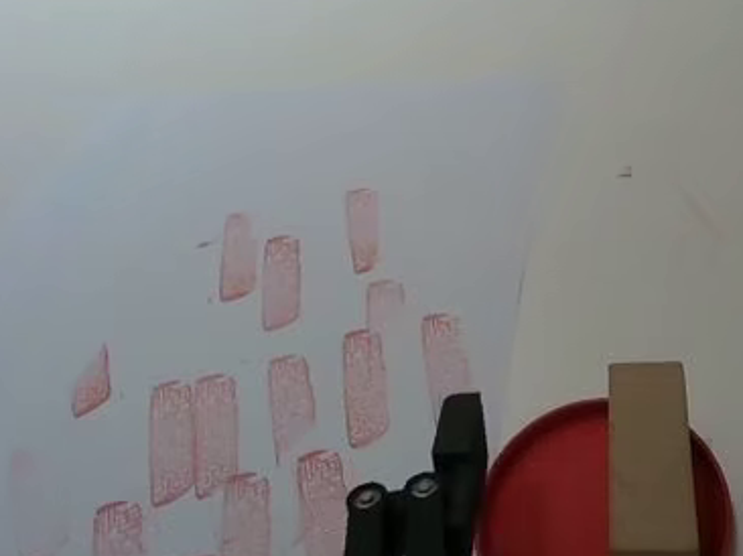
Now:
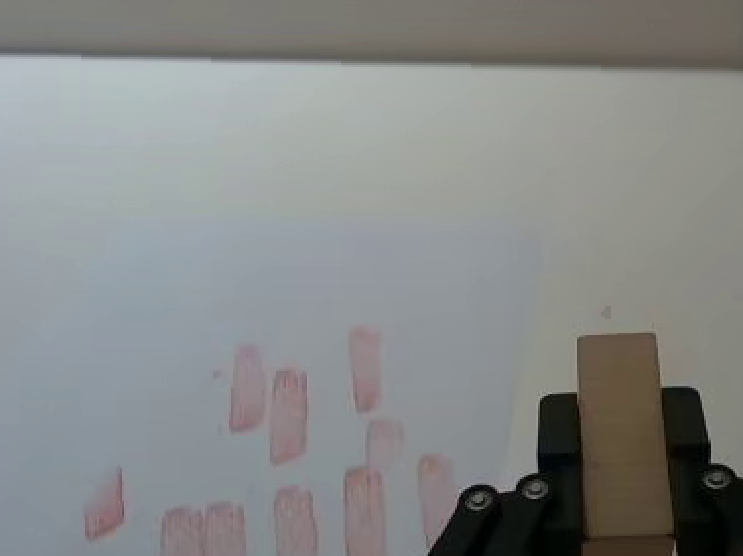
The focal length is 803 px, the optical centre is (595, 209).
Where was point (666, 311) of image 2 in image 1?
[695, 149]
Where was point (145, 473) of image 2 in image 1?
[132, 349]
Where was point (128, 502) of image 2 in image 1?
[115, 378]
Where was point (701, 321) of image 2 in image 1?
[735, 157]
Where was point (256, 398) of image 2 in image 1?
[248, 267]
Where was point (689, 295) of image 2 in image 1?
[720, 130]
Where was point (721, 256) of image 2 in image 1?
out of view
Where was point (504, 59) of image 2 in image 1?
out of view
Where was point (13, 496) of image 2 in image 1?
out of view
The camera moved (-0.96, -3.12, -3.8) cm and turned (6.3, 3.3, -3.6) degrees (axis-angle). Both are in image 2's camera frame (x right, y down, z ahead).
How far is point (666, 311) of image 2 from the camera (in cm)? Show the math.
Match in image 1: (695, 149)
Lens distortion: small
Corrected for the turn = (695, 149) rotated by (-6.3, -3.3, 3.6) degrees = (649, 242)
Parallax in y = 242 - 311 = -69 px
Pixels from centre = 242 - 209 = 33 px
Depth = (focal length · move down - pixels from centre · move ahead) / parallax = (803 · (-3.12) - 33 · (-3.8)) / (-69) = (-2505.36 - (-125.4)) / (-69) = -2379.96 / (-69) = 34.5 cm
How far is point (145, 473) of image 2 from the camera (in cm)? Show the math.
Match in image 1: (132, 349)
Lens distortion: small
Corrected for the turn = (132, 349) rotated by (-6.3, -3.3, 3.6) degrees = (44, 416)
Parallax in x = 44 - 145 = -101 px
Pixels from centre = 44 - 595 = -551 px
Depth = (focal length · move right - pixels from centre · move ahead) / parallax = (803 · (-0.96) - (-551) · (-3.8)) / (-101) = (-770.88 - 2093.8) / (-101) = -2864.68 / (-101) = 28.4 cm
